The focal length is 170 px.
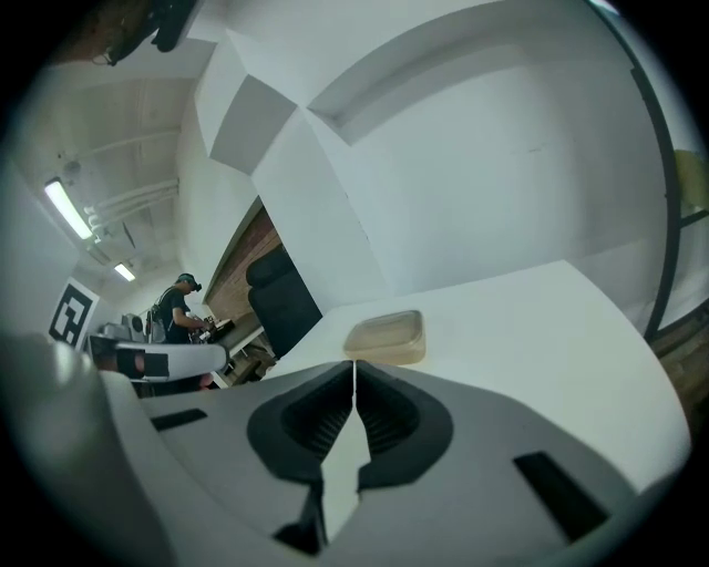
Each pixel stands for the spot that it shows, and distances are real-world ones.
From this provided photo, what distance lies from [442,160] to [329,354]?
0.675 meters

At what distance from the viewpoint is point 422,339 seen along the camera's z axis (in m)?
0.266

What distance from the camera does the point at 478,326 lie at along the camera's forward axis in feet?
0.864

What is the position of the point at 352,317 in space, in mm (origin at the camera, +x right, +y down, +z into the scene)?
(1, 122, 545)

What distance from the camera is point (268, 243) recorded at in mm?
1098

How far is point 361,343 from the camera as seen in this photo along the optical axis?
12.31 inches

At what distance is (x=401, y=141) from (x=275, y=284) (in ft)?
3.056

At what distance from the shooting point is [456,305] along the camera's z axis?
34.9 centimetres

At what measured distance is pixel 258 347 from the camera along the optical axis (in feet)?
7.820

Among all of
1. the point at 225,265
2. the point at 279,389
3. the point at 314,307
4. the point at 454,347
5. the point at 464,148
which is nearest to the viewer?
the point at 279,389

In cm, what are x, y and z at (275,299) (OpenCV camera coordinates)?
(-46.0, 11.3, 94.2)

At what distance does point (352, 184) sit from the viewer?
497mm

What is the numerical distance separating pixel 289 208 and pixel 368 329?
53.3cm

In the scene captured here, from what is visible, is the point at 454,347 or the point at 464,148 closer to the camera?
the point at 454,347

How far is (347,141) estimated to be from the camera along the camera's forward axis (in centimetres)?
54.0

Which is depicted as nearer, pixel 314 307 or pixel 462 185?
pixel 462 185

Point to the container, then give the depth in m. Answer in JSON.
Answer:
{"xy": [387, 333], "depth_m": 0.307}

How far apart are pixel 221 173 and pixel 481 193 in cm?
144.5
